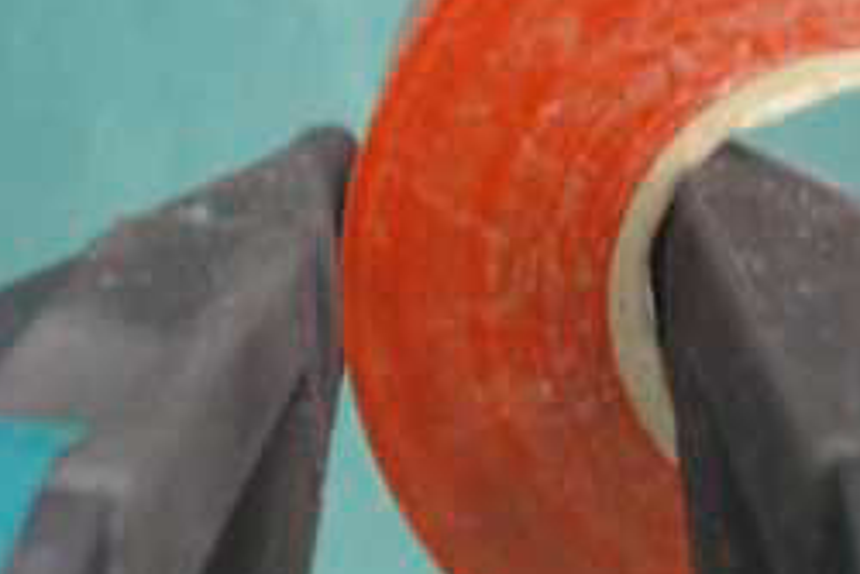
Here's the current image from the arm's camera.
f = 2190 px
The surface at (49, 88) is 0.0 cm above the table.
